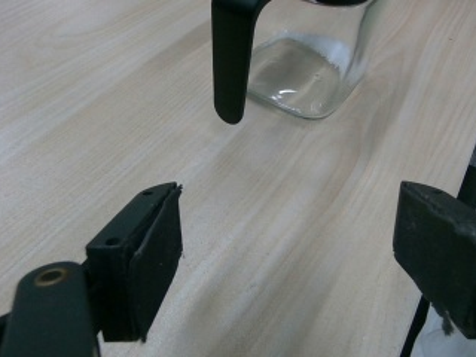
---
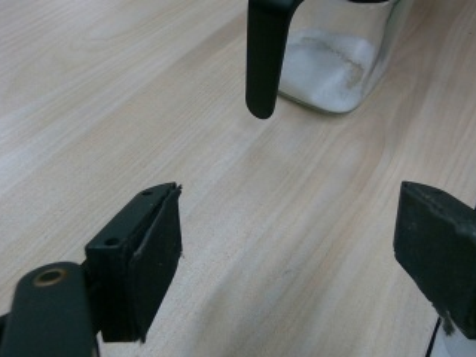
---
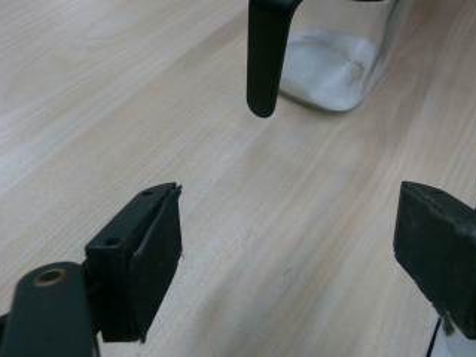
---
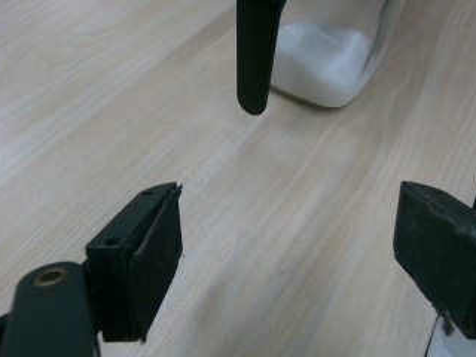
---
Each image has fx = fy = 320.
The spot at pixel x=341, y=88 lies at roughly 18.7 cm from the camera.
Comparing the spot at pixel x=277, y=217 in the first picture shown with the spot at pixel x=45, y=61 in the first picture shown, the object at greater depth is the spot at pixel x=45, y=61 in the first picture shown.
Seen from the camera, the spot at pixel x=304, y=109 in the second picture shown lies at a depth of 19.1 cm.
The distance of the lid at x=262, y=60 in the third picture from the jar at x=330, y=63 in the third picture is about 9.5 cm.
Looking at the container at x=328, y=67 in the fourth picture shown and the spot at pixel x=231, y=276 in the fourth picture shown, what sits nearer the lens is the spot at pixel x=231, y=276 in the fourth picture shown.
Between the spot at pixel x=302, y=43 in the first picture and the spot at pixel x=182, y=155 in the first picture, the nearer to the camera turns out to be the spot at pixel x=182, y=155 in the first picture.
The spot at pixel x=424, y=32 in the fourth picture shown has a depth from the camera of 22.2 cm.
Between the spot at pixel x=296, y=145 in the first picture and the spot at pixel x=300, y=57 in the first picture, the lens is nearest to the spot at pixel x=296, y=145 in the first picture.
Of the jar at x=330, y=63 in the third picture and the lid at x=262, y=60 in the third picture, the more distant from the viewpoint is the jar.
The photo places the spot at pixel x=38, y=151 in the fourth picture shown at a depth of 17.4 cm.
